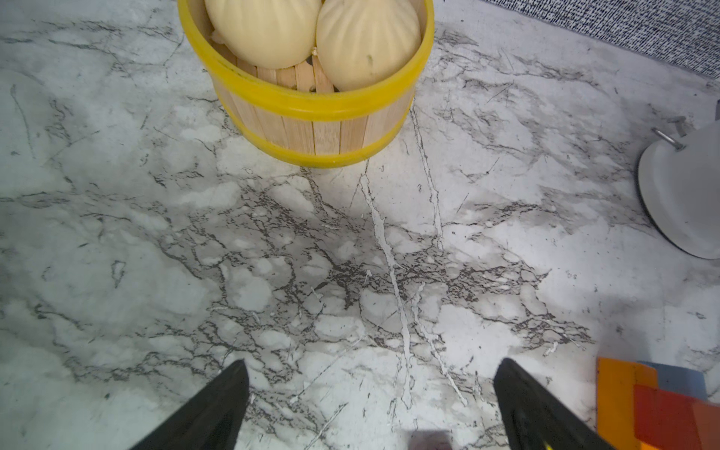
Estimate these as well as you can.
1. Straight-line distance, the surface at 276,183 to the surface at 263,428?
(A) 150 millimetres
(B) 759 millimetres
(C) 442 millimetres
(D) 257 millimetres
(A) 150 millimetres
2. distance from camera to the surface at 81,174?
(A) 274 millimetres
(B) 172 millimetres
(B) 172 millimetres
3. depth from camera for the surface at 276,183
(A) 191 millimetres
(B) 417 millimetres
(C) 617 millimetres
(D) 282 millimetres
(A) 191 millimetres
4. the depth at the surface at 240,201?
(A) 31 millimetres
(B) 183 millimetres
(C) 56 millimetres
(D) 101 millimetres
(B) 183 millimetres
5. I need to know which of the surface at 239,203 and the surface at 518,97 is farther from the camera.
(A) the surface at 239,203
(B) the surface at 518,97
(B) the surface at 518,97
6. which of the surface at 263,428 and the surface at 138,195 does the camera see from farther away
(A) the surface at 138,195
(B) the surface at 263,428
(A) the surface at 138,195
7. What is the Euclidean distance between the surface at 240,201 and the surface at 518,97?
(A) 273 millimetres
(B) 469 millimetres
(A) 273 millimetres
